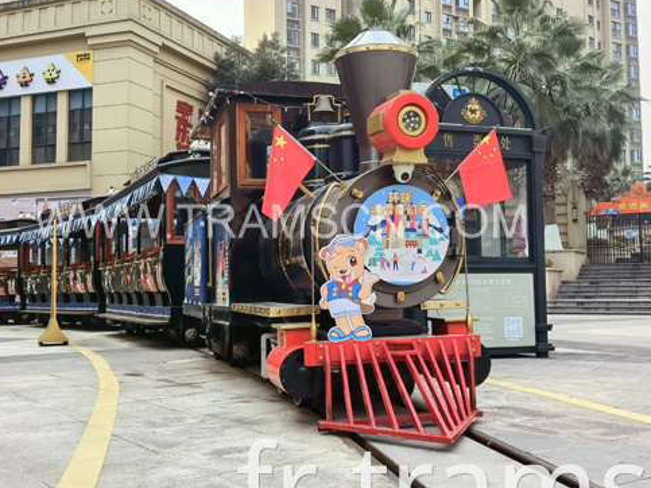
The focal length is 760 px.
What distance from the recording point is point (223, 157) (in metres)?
7.79

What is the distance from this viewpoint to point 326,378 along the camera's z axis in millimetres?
5232

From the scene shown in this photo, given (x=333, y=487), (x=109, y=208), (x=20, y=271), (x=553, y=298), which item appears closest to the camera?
(x=333, y=487)

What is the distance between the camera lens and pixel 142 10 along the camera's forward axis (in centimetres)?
2519

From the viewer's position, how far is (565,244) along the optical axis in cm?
2727

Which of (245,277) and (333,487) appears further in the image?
(245,277)

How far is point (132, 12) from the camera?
973 inches

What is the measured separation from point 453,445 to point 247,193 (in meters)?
3.52

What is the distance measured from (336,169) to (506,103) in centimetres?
552

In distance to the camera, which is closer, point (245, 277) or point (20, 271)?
point (245, 277)

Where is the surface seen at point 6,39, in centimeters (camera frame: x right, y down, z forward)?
(-1096, -703, 2646)

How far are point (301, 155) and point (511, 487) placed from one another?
292cm

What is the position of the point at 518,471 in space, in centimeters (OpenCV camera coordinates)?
(103, 121, 404)

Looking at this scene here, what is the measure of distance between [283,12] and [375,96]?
5695 centimetres

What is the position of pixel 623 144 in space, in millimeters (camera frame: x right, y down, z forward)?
(10336, -3434, 25824)

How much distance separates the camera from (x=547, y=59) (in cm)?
2141

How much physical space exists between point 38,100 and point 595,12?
64.4 meters

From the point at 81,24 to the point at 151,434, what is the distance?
75.3 feet

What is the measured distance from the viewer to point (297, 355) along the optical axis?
544 cm

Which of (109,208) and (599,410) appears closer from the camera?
(599,410)

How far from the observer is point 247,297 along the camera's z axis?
7.58 meters

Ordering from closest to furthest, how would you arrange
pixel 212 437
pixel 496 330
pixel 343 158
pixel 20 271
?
1. pixel 212 437
2. pixel 343 158
3. pixel 496 330
4. pixel 20 271

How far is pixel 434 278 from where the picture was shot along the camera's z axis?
6002 mm
